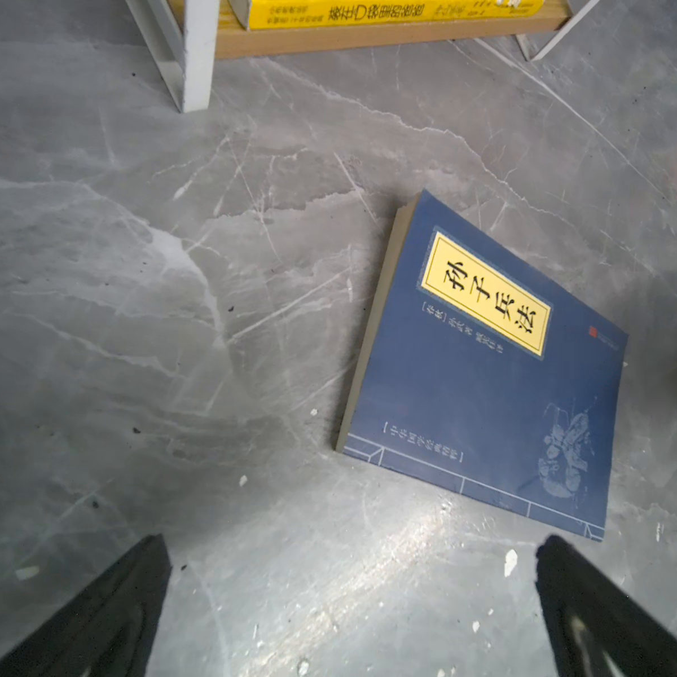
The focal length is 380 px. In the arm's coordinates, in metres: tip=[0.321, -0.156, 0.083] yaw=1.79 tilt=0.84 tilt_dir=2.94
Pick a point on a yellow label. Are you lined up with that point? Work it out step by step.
Yellow label: at (457, 276)
Where the gripper would land if it went straight down: (277, 522)
Gap right in the image ≈ 0.089 m
Gap up in the image ≈ 0.112 m
Image right, in the arm's axes = (cos(yaw), sin(yaw)) = (cos(1.79), sin(1.79)) = (-0.217, 0.976)
Image up, in the arm's axes = (-sin(yaw), cos(yaw)) = (-0.976, -0.217)
Move = gap right × image right + gap up × image up = 0.089 × (-0.217, 0.976) + 0.112 × (-0.976, -0.217) = (-0.129, 0.063) m
New position = tip + move = (0.321, -0.156) + (-0.129, 0.063) = (0.192, -0.093) m
Distance to move = √((-0.129)² + 0.063²) = 0.144 m
Lined up (within 0.02 m)? 0.144 ≥ 0.02, so no
